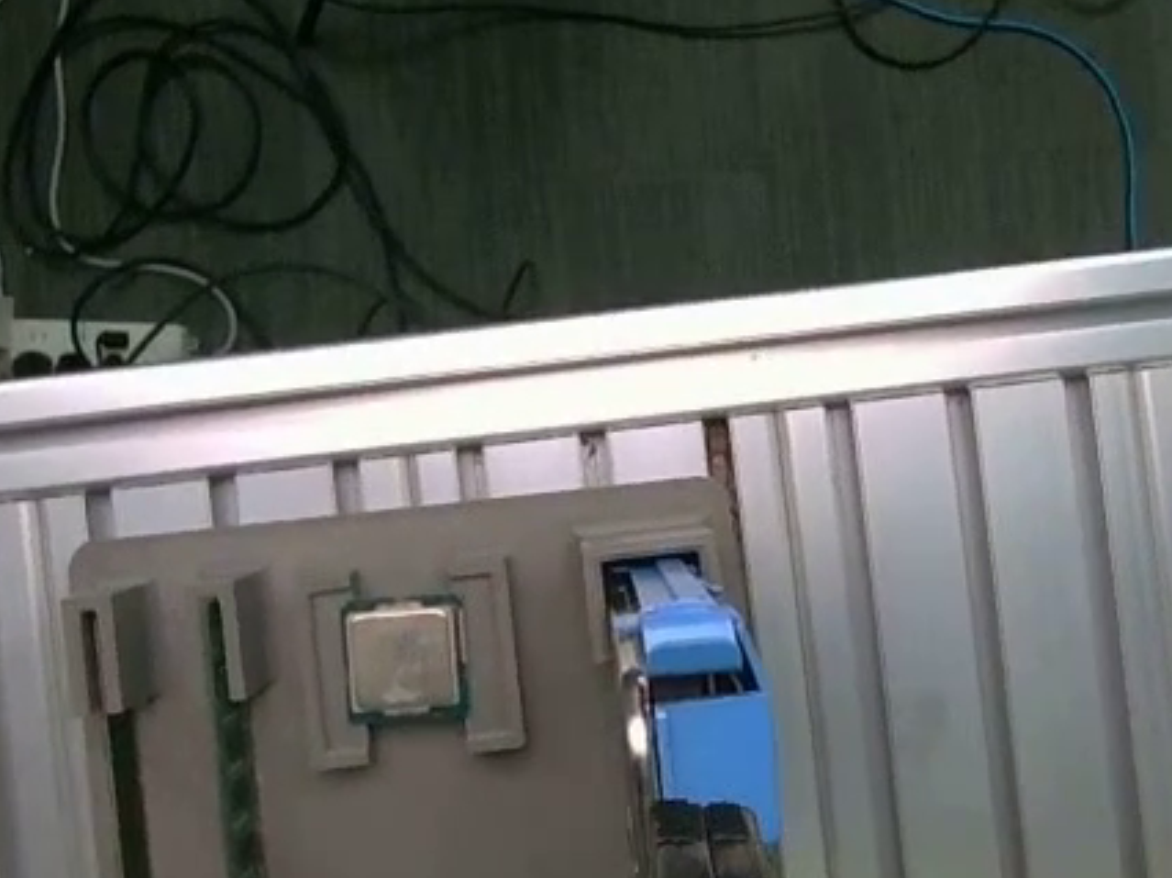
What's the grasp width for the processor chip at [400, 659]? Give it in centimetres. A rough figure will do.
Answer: 3 centimetres
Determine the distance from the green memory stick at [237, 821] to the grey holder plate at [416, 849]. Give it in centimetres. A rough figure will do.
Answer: 5 centimetres
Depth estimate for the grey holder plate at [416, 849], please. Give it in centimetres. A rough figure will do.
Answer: 34 centimetres
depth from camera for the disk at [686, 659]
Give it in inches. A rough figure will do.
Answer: 8 inches
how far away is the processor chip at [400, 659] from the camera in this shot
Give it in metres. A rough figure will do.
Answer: 0.33 metres
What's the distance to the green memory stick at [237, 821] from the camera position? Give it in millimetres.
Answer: 320 millimetres
